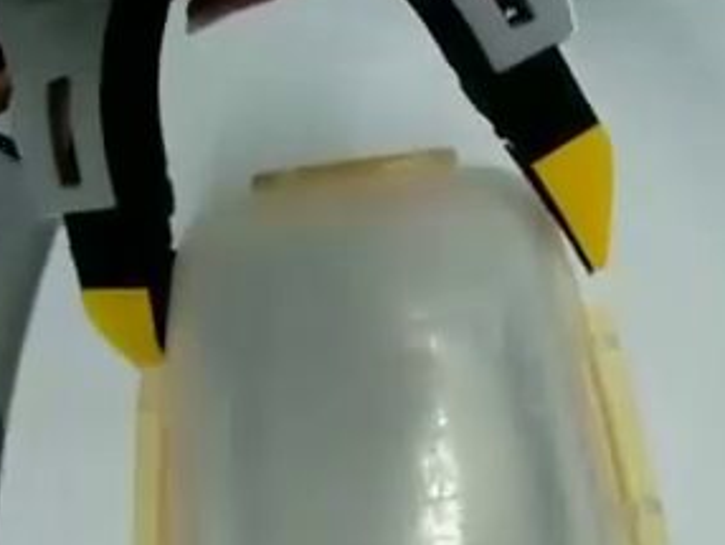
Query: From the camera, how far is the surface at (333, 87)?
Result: 31.2 centimetres
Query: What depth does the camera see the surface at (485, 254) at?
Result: 16.4 centimetres
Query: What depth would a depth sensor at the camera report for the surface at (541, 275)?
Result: 15.8 centimetres
